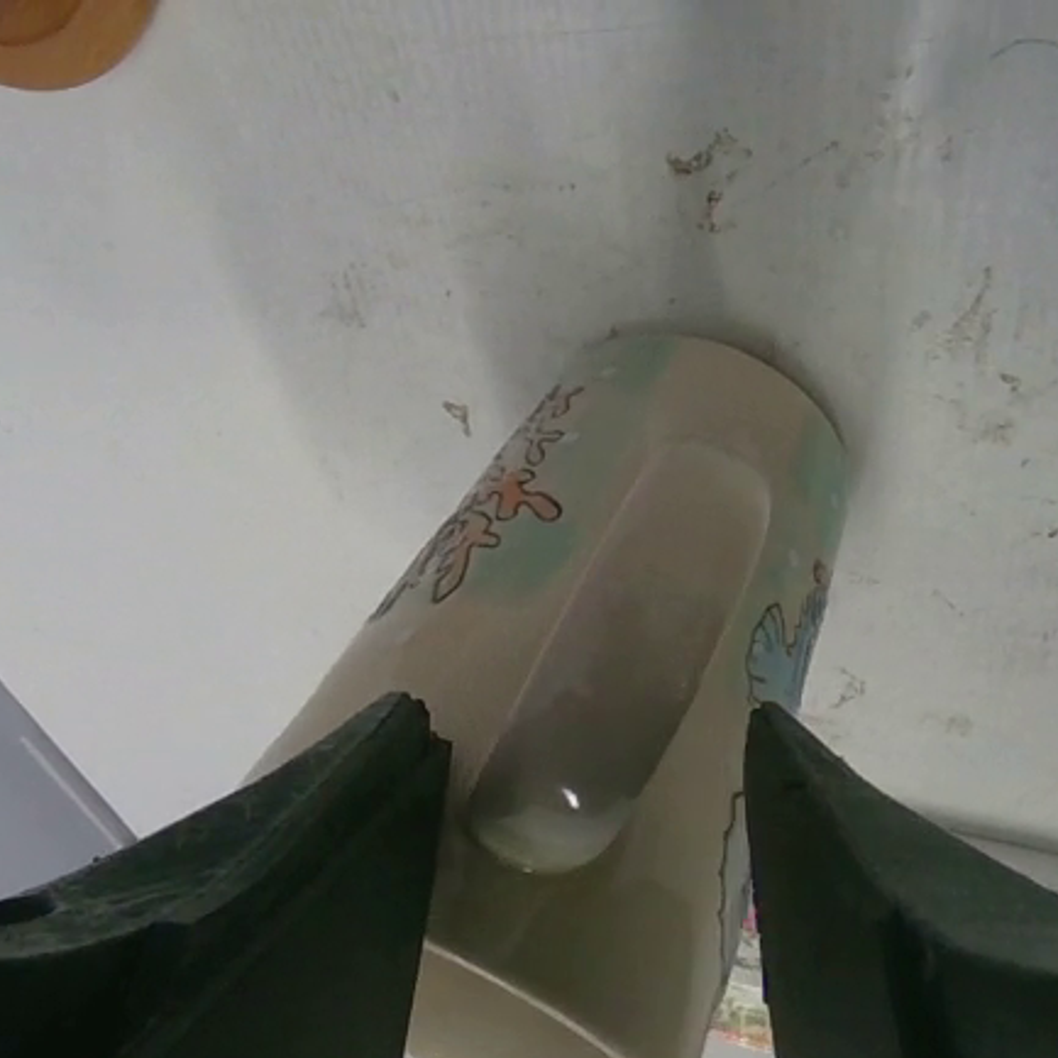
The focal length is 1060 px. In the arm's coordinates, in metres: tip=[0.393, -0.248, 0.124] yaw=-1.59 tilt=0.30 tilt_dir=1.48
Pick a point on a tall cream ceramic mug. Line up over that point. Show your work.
Tall cream ceramic mug: pixel (599, 612)
Where the gripper would land: (582, 720)
Gap right in the picture ≈ -0.004 m
Gap up in the picture ≈ -0.002 m
Picture right, in the arm's axes = (cos(yaw), sin(yaw)) = (cos(-1.59), sin(-1.59)) = (-0.019, -1.000)
Picture up, in the arm's axes = (-sin(yaw), cos(yaw)) = (1.000, -0.019)
Move = gap right × picture right + gap up × picture up = -0.004 × (-0.019, -1.000) + (-0.002) × (1.000, -0.019) = (-0.002, 0.004) m
New position = tip + move = (0.393, -0.248) + (-0.002, 0.004) = (0.391, -0.244) m
Length of the move = √((-0.002)² + 0.004²) = 0.004 m
Already lined up (within 0.02 m)? 0.004 < 0.02, so yes
